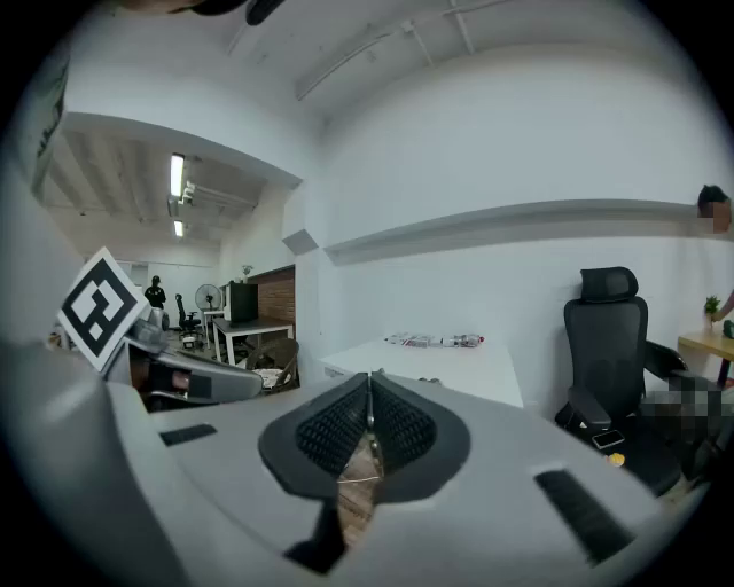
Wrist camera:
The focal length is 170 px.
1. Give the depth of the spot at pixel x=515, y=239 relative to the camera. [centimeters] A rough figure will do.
About 77 centimeters from the camera.
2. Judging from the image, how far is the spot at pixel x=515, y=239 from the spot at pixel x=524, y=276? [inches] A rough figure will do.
I'd say 9 inches.
